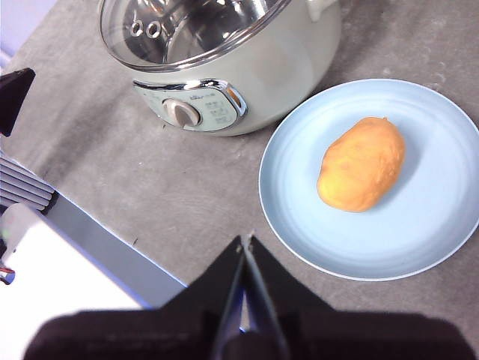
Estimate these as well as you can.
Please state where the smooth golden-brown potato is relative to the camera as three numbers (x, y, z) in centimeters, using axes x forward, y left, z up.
28.0, -9.6, 1.1
